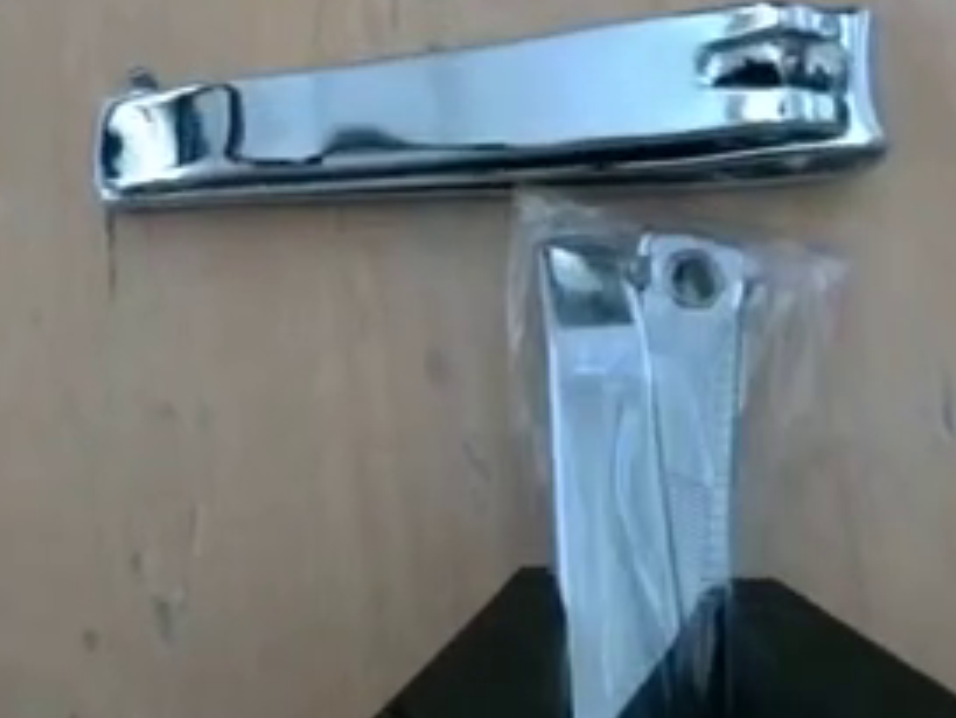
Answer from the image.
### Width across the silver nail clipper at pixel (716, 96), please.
1.3 centimeters

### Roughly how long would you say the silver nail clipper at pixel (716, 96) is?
7.0 centimeters

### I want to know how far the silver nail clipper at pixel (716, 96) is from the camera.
10.0 centimeters

